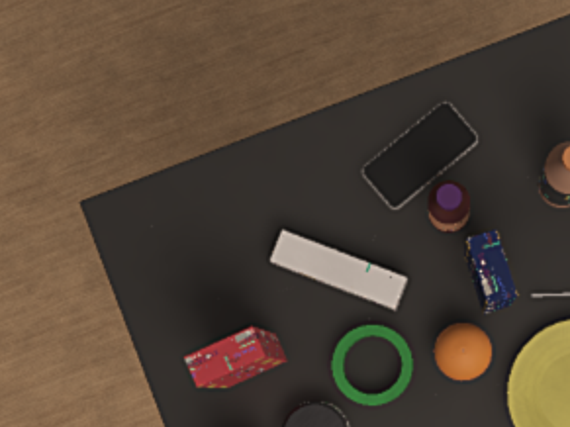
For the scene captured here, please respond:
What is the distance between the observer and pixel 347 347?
1464mm

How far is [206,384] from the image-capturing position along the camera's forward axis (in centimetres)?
134.7

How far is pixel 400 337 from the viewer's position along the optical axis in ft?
4.780

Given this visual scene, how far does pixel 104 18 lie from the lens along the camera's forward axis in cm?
260.4

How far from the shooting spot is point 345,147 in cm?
152.9

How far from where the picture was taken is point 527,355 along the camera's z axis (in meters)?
1.435

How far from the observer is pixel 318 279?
1.472 metres

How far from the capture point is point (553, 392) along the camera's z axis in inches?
56.62

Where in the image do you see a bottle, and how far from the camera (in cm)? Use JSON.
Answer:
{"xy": [449, 206], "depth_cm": 137.3}
